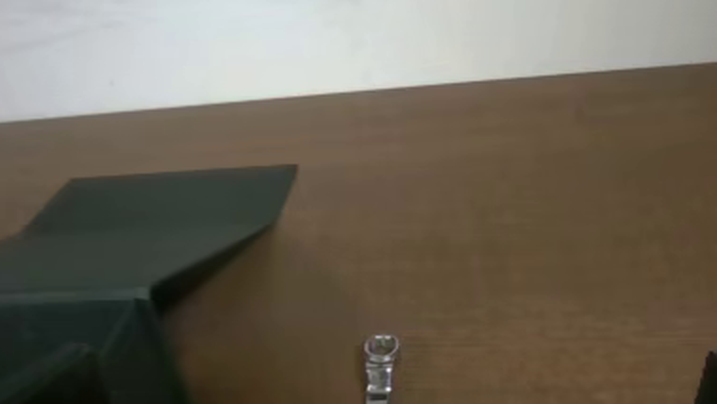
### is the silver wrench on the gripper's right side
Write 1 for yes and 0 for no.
0

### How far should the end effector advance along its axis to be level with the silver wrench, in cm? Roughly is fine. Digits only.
18

